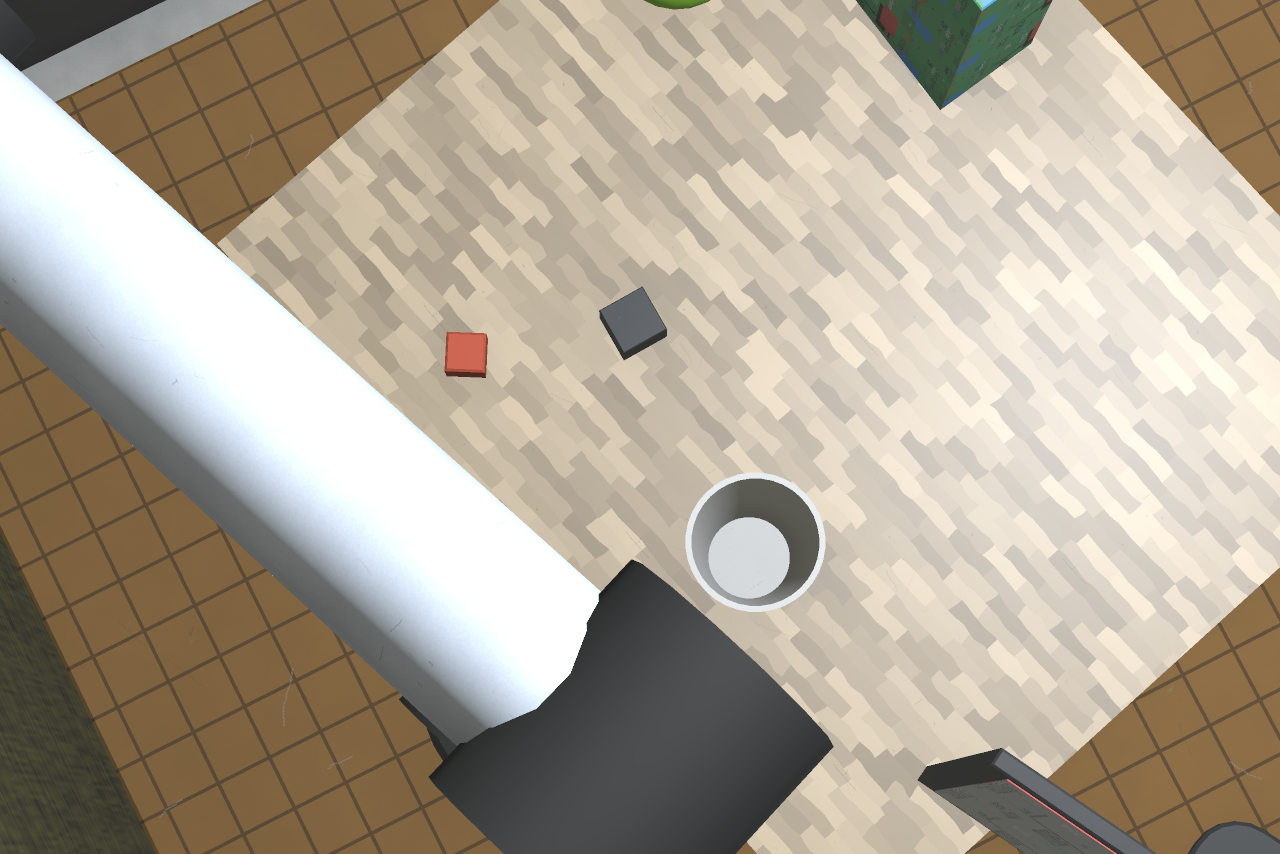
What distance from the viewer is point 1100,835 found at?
119.4 centimetres

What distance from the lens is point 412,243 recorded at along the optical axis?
1.674 metres

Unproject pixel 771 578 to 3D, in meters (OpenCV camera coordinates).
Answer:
(0.069, 0.080, 1.647)

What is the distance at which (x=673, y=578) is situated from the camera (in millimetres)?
1651

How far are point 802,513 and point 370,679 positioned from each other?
0.249m

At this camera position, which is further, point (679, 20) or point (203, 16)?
point (203, 16)

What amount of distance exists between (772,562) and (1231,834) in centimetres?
27.7

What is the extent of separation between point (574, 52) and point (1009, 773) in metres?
0.619

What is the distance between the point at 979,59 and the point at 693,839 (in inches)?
30.07

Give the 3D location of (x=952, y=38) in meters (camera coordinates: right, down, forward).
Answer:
(0.156, -0.194, 1.562)

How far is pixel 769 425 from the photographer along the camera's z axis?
1661 millimetres

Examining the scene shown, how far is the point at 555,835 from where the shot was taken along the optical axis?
923 mm

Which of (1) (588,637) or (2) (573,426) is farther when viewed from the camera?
(2) (573,426)

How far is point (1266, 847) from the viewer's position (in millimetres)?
1625

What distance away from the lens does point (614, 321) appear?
1642 mm

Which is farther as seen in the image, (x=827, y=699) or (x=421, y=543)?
(x=827, y=699)

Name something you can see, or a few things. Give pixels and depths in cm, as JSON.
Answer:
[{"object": "cube", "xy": [633, 323], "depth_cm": 164.2}]

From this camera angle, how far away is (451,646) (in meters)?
0.951
